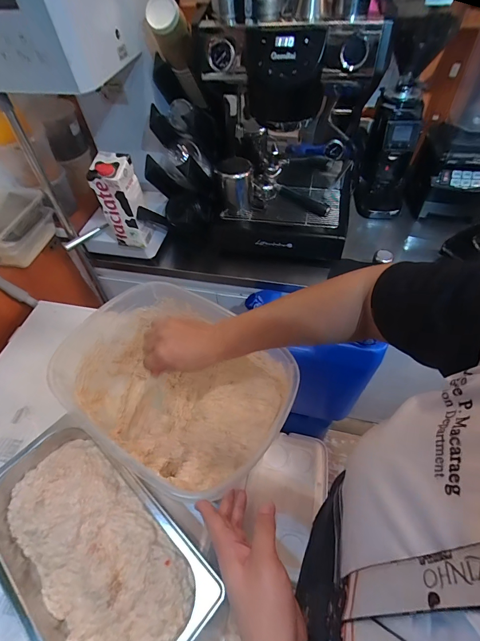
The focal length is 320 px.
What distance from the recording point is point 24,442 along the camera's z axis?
545 millimetres

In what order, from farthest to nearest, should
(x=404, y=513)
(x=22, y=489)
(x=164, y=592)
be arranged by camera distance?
(x=22, y=489), (x=164, y=592), (x=404, y=513)

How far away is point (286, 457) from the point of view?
1004 mm

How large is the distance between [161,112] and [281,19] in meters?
0.318

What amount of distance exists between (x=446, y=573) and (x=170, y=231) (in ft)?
2.671

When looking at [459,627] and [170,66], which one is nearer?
[459,627]

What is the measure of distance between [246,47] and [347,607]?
2.521ft

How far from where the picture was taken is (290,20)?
540 millimetres

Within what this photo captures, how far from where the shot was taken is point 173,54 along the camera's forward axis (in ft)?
2.215

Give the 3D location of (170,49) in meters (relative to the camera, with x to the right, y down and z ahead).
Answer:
(-0.145, -0.565, 0.667)

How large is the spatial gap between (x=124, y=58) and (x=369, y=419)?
1.392 m

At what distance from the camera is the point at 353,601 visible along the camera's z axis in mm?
210

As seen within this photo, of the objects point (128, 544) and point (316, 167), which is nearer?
point (128, 544)

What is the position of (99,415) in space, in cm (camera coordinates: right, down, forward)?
(-23.5, 15.9, 53.5)

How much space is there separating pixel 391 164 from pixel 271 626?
0.984m

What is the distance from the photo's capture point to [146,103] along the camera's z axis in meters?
0.739

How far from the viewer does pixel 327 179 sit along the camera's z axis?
90.6 cm

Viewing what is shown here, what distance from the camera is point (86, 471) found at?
446 millimetres

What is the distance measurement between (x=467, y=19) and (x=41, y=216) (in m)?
1.045

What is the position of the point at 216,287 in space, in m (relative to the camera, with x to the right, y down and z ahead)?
(-0.064, -0.091, 0.878)

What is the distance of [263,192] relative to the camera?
81.9 cm

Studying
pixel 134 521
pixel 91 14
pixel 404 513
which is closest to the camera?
pixel 404 513

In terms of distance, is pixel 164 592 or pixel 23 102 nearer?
pixel 164 592
